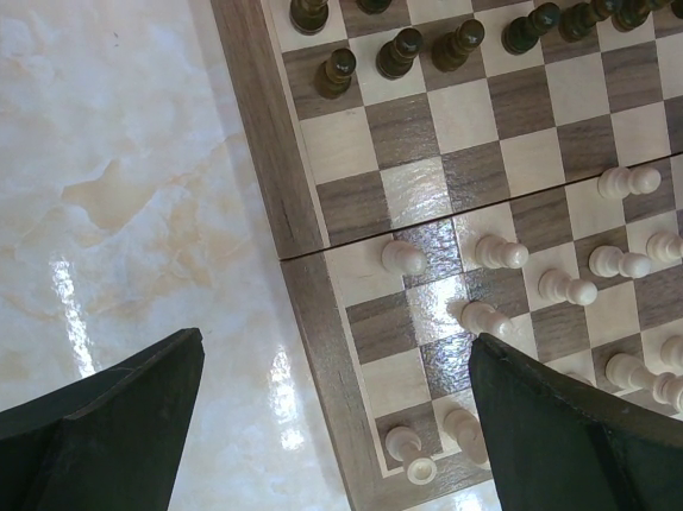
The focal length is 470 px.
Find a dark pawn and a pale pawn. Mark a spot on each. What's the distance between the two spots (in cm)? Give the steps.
Dark pawn: at (451, 48), depth ≈ 20.0 cm
Pale pawn: at (557, 288), depth ≈ 23.2 cm
Difference in the image plane ≈ 12.1 cm
Depth difference = 23.2 - 20.0 = 3.2 cm
Distance = sqrt(difference in the image plane^2 + depth difference^2) = sqrt(12.1^2 + 3.2^2) = 12.5 cm
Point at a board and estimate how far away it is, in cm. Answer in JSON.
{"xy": [431, 159], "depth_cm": 21.9}
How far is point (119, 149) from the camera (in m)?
0.22
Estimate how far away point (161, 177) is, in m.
0.23
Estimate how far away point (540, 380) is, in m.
0.10
